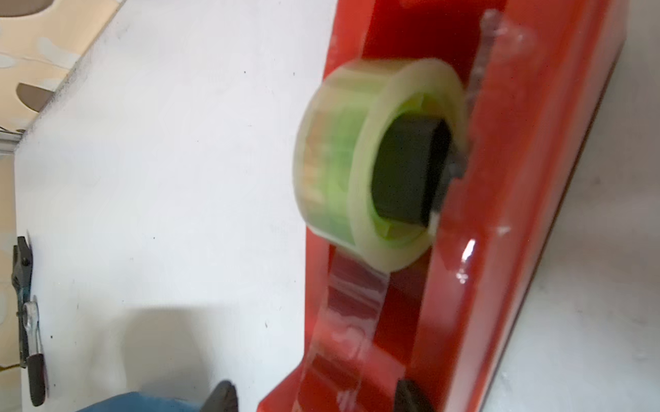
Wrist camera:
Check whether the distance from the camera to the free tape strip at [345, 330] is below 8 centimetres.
No.
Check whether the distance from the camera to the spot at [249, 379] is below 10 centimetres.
No.
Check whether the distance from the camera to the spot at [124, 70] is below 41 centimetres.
Yes.
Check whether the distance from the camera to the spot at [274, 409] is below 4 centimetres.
No.
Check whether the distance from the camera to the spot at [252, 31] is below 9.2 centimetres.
No.
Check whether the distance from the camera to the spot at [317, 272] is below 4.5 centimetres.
No.
